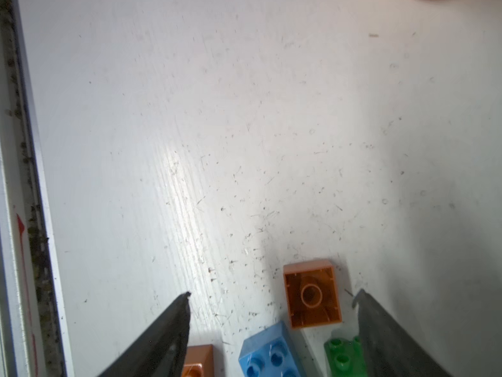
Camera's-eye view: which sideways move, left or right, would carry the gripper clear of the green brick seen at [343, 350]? left
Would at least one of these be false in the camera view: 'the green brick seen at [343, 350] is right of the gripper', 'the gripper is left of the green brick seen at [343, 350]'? no
